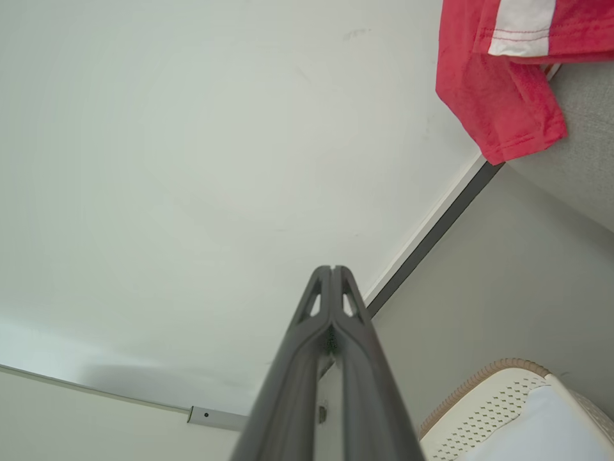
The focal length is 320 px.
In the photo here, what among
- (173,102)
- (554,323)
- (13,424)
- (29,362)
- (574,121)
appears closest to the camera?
(574,121)

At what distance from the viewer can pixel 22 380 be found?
2.647 ft

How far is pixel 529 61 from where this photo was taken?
0.689 ft

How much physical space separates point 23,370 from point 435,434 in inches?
44.90

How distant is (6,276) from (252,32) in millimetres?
835

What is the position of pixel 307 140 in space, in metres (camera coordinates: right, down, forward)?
(0.003, -0.183, 0.662)

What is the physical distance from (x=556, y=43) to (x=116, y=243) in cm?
85.9

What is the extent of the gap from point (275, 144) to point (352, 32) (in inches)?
9.62

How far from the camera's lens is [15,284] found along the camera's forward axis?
0.828 meters

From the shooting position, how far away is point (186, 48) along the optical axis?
0.580 meters

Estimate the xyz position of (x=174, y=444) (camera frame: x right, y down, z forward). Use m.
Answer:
(-0.360, 0.577, 0.826)

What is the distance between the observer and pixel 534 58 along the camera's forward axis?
0.206 metres

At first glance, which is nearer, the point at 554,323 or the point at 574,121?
the point at 574,121

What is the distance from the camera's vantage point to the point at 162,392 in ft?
3.555

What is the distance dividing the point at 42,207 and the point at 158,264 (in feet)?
0.858

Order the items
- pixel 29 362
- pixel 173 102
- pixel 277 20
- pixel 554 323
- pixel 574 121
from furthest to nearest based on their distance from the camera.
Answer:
pixel 29 362, pixel 173 102, pixel 277 20, pixel 554 323, pixel 574 121

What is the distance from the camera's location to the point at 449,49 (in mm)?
290

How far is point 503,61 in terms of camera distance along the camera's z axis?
234 millimetres

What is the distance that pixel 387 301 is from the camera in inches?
34.95

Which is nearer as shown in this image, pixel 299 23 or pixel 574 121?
pixel 574 121

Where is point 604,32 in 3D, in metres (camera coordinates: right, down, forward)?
(0.175, -0.118, 0.170)

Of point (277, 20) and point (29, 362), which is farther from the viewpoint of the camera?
point (29, 362)

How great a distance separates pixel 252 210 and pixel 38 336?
2.481 ft
